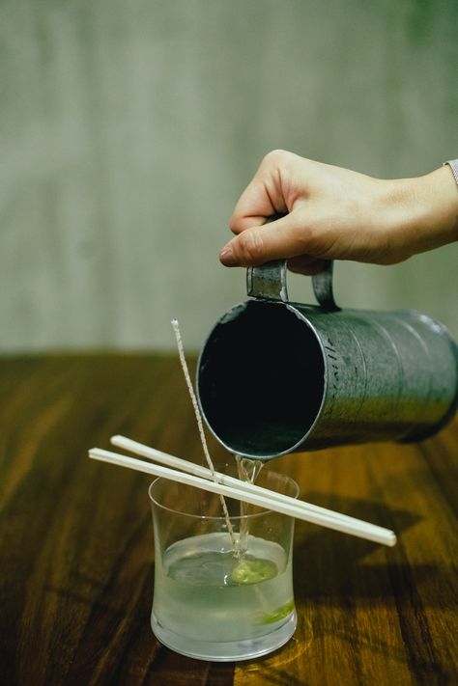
Query: What's the range from the camera to the white wick string? (in cm) Just the number.
Result: 70.8
